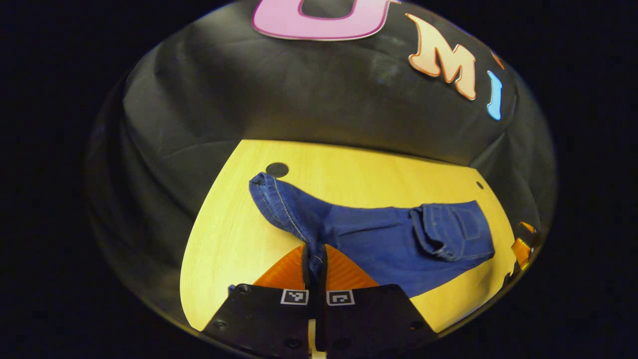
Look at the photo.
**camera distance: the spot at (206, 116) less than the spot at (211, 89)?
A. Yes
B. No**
B. No

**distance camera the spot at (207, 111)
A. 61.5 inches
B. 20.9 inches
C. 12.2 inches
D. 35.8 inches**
C. 12.2 inches

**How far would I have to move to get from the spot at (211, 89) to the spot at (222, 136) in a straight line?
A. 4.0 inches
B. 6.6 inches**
B. 6.6 inches

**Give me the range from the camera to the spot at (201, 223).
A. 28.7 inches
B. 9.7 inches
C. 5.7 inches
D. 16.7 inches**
B. 9.7 inches

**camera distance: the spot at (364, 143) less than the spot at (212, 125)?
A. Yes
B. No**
B. No

